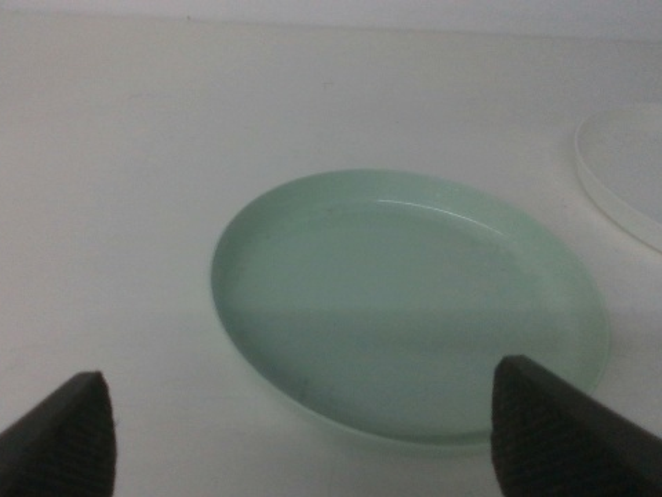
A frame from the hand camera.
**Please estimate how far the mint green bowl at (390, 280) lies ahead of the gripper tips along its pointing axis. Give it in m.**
That'd be 0.187 m.

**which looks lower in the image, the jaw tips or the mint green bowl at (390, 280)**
In the image, the jaw tips appear lower than the mint green bowl at (390, 280).

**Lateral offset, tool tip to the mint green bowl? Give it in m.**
It's 0.048 m to the right.

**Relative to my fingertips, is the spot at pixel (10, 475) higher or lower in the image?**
The spot at pixel (10, 475) is lower in the image.

